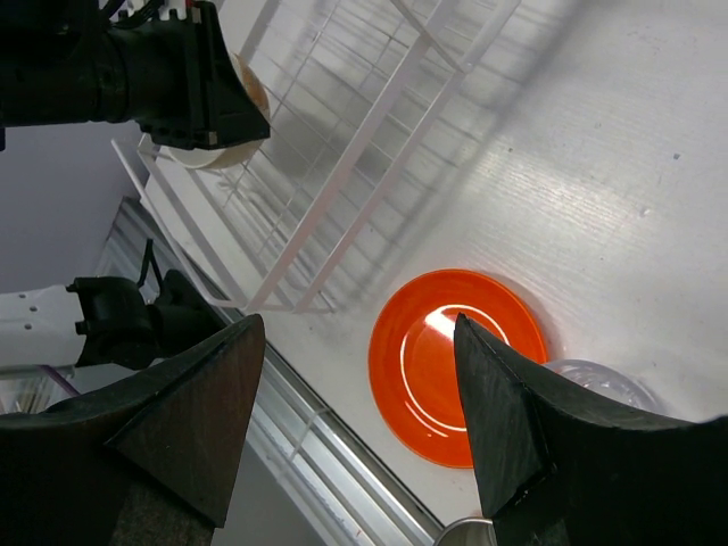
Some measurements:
Q1. Would the cream brown-banded cup at pixel (x=196, y=158) appear on the right or left if this photo were shown unmirrored?
A) right B) left
A1. B) left

Q2. If the gripper and the cream brown-banded cup at pixel (x=196, y=158) were listed in the camera's left-to-right order, would the cream brown-banded cup at pixel (x=196, y=158) come last?
A) no B) yes
A2. A) no

